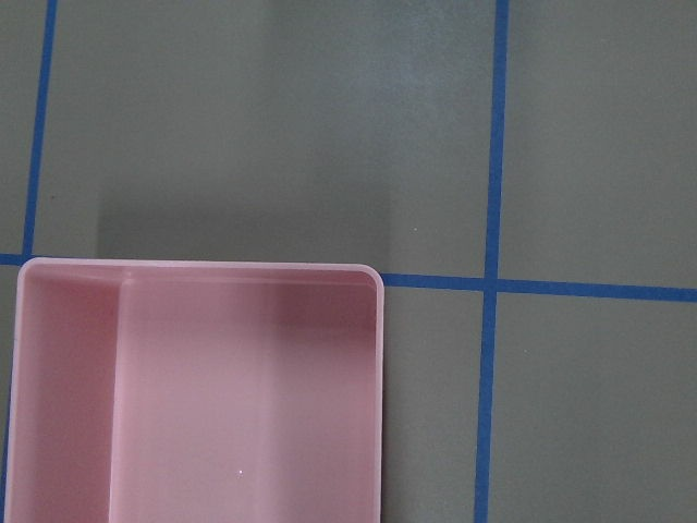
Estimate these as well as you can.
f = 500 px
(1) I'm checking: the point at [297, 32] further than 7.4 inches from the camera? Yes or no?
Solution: yes
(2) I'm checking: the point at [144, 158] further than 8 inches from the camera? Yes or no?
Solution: yes
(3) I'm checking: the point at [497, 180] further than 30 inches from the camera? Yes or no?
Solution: no
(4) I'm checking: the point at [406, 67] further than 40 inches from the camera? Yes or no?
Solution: no
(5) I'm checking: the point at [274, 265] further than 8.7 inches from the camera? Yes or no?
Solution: yes
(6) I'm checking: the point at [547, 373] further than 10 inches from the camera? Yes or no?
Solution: yes
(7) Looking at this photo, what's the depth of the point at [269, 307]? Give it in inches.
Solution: 16.4 inches
